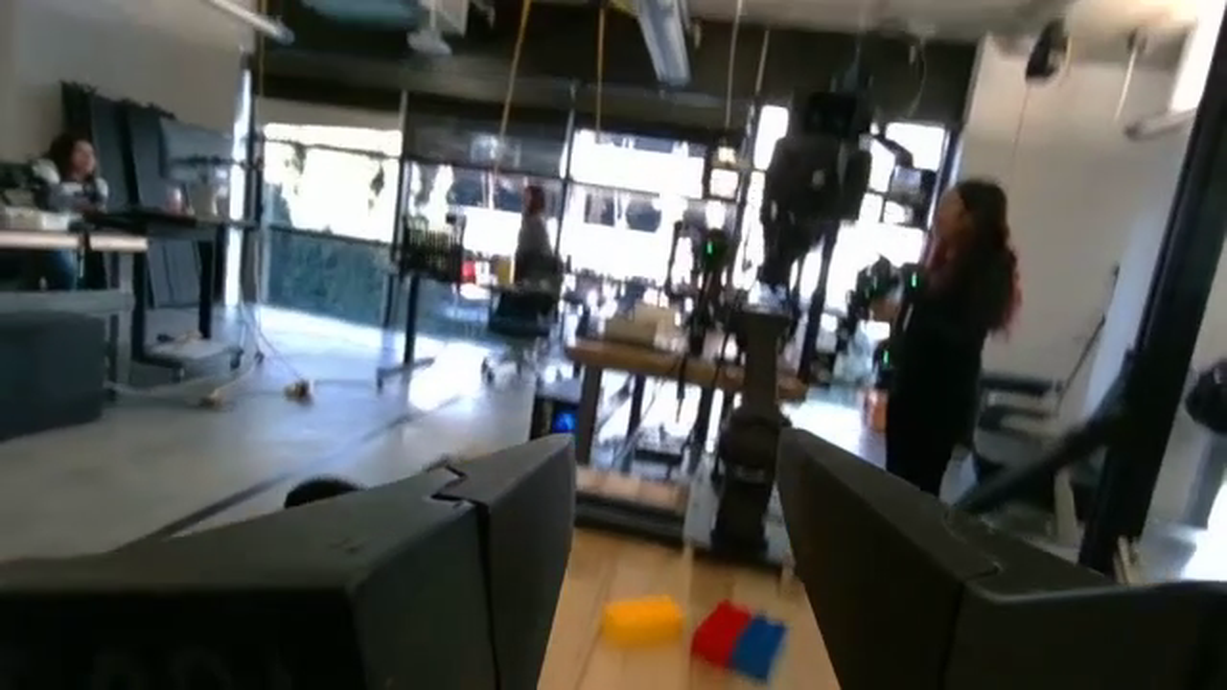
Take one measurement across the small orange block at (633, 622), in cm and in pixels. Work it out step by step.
True size ≈ 6.8 cm
Endpoints: (603, 626), (683, 616)
Size in the image = √((683 − 603)² + (626 − 616)²) = 81 px
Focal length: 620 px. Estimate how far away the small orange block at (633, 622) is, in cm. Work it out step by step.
Distance from the camera = focal length × true size ÷ size in the image = 620 × 6.8 ÷ 81 = 52.0 cm
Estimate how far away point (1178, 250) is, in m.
0.565
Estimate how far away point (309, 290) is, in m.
4.732
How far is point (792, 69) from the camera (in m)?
4.344
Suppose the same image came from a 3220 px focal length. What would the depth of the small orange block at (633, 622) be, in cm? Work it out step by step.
Distance from the camera = focal length × true size ÷ size in the image = 3220 × 6.8 ÷ 81 = 270.3 cm
